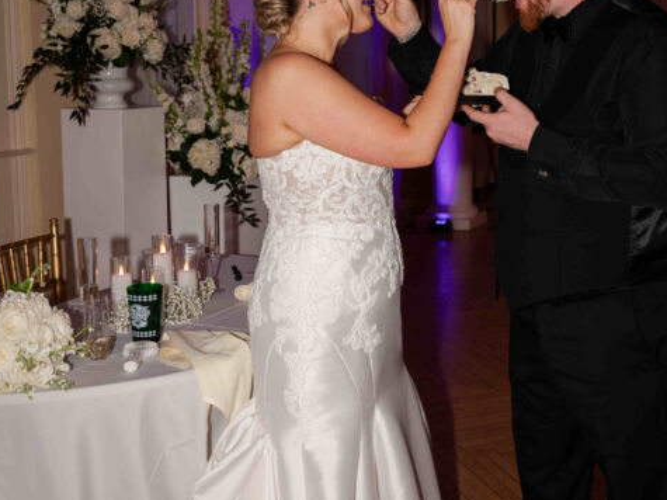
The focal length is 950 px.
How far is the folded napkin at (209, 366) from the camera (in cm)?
221.9
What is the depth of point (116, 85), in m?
3.60
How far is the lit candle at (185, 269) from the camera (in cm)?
264.3
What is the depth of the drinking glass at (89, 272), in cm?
254.1
